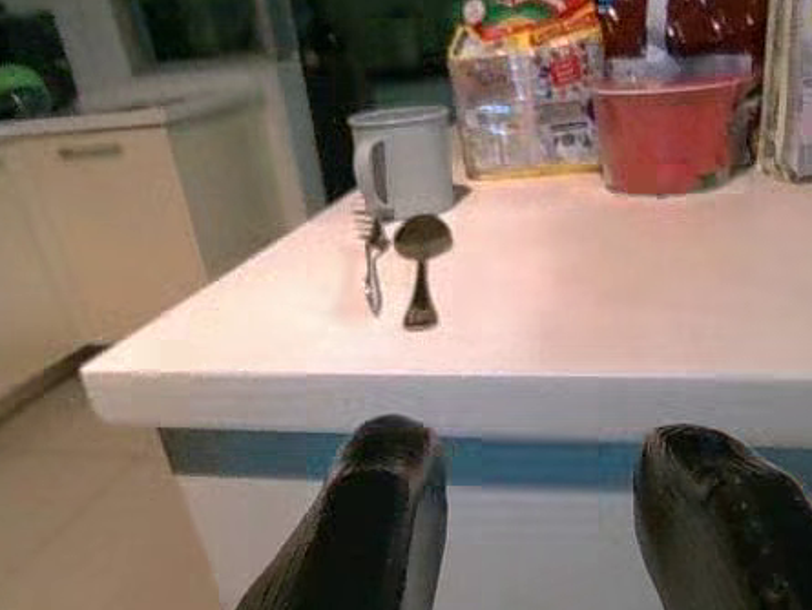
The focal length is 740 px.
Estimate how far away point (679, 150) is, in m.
0.57
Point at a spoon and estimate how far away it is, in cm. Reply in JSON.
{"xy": [422, 238], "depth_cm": 51.5}
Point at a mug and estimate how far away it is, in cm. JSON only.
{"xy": [402, 161], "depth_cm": 58.4}
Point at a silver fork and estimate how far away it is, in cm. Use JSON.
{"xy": [369, 225], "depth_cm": 59.6}
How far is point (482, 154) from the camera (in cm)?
70.8
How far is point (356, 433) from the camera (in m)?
0.10
